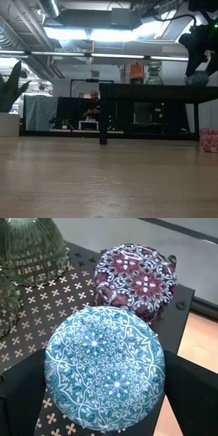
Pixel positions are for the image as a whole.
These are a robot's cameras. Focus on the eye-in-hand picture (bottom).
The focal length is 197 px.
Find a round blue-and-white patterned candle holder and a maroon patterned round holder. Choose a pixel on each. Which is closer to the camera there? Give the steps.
Round blue-and-white patterned candle holder: pixel (105, 366), depth ≈ 9.8 cm
Maroon patterned round holder: pixel (136, 274), depth ≈ 14.5 cm
Depths: 9.8 < 14.5
Closer to the camera: round blue-and-white patterned candle holder
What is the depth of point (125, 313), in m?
0.11
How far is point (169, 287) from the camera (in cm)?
14.1
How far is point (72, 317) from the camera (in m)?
0.11
